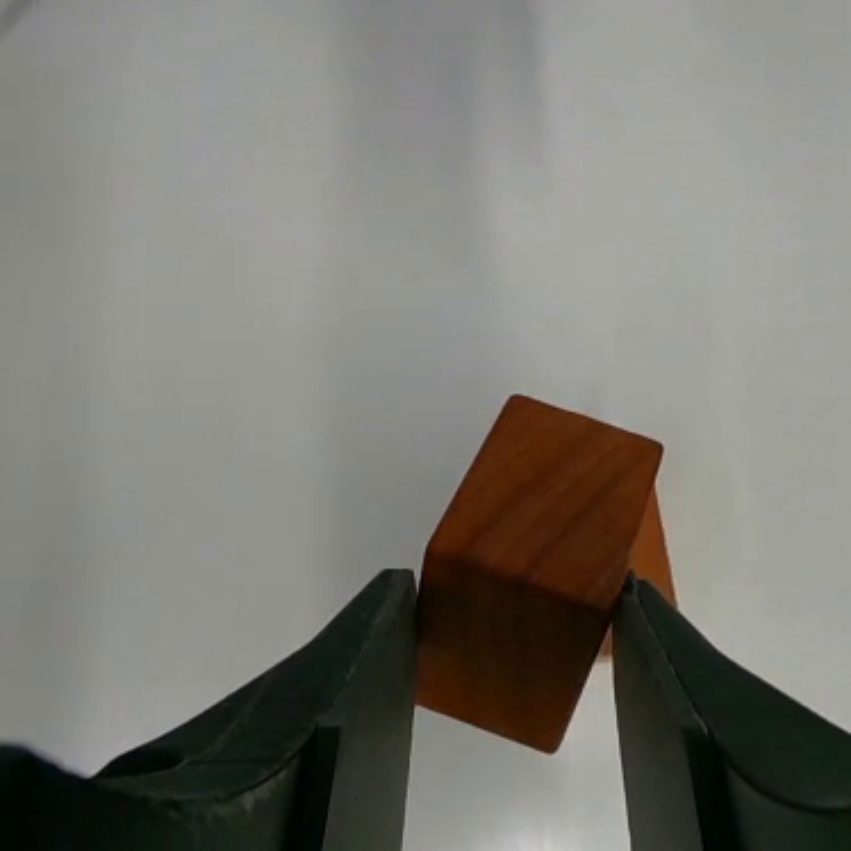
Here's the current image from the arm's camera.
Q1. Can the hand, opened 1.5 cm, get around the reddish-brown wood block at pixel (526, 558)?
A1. no

